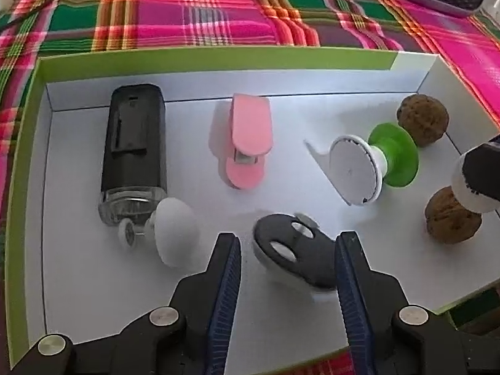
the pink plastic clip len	4.5 centimetres
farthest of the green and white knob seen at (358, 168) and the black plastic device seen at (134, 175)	the green and white knob
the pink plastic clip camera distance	16.2 centimetres
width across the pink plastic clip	1.8 centimetres
